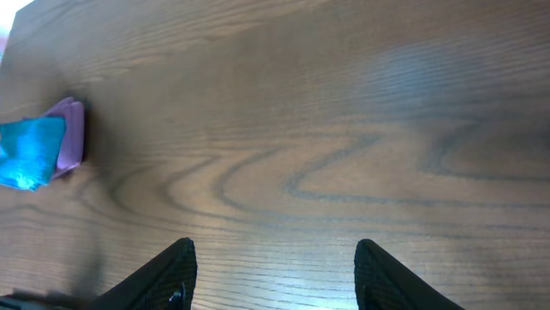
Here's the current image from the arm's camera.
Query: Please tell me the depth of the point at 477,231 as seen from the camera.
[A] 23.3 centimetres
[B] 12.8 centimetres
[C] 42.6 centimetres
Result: [A]
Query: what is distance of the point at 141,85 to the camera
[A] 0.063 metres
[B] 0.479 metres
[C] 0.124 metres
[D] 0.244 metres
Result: [B]
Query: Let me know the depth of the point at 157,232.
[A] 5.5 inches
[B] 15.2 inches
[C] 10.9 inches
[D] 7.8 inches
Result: [B]
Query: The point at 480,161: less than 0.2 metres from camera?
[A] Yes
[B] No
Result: [B]
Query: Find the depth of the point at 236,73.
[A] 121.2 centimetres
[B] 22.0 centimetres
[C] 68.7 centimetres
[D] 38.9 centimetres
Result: [D]
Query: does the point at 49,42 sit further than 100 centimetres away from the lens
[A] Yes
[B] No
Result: [B]
